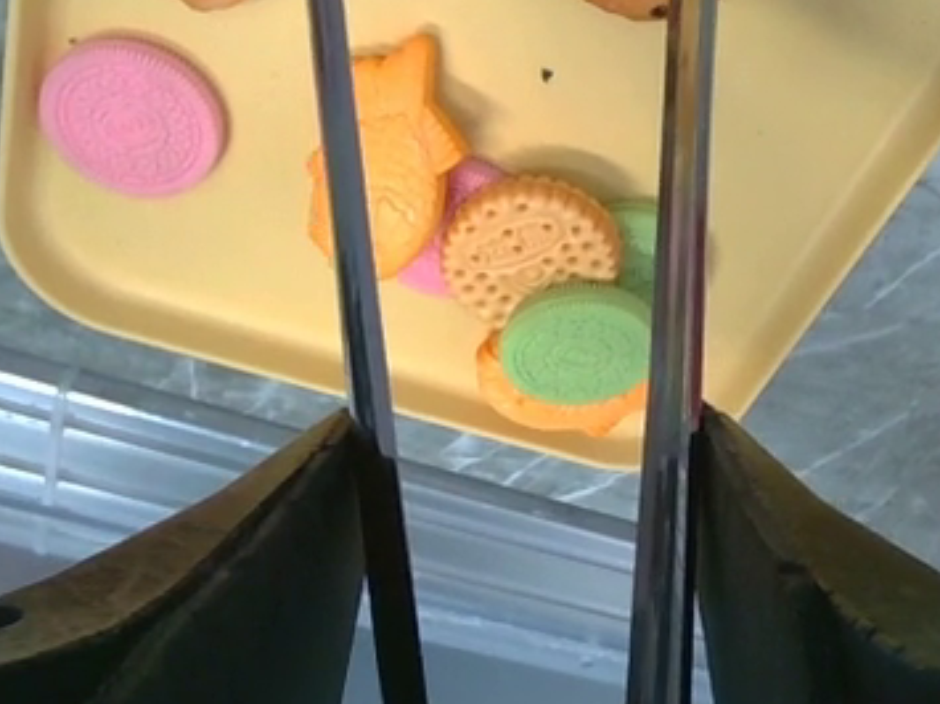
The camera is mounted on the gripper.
Question: Tell me if the orange-brown cookie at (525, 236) is up or down from the yellow tray at (859, 56) in this photo.
Answer: Down

Question: I'm trying to figure out the layout here. Is the yellow tray at (859, 56) on the left or the right of the orange-brown cookie in the photo?
Answer: Right

